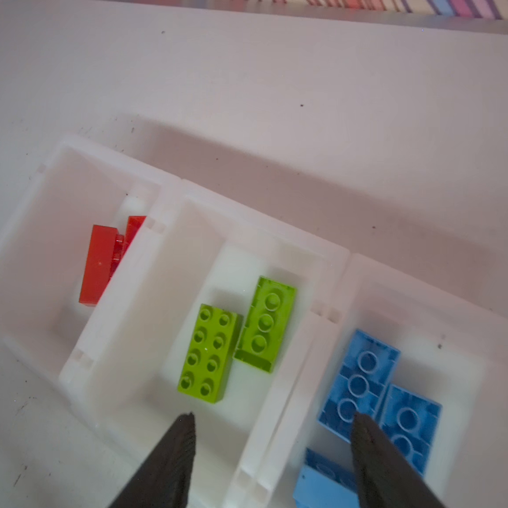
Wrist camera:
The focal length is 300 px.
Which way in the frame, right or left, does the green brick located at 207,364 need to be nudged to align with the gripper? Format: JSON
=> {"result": "right"}
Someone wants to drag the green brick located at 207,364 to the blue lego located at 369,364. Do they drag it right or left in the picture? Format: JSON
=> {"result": "right"}
